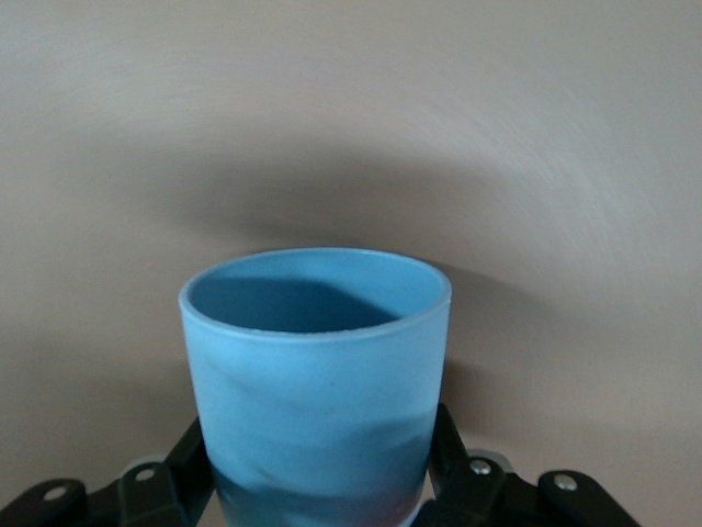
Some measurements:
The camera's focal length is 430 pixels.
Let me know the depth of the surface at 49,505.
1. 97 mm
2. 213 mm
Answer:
1
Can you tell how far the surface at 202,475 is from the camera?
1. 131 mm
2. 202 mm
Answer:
1
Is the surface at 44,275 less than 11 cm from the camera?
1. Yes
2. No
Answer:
2
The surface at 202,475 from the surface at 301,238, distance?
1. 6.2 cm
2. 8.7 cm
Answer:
2
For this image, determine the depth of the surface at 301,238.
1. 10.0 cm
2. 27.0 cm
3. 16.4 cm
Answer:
3
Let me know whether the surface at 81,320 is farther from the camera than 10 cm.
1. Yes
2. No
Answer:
1
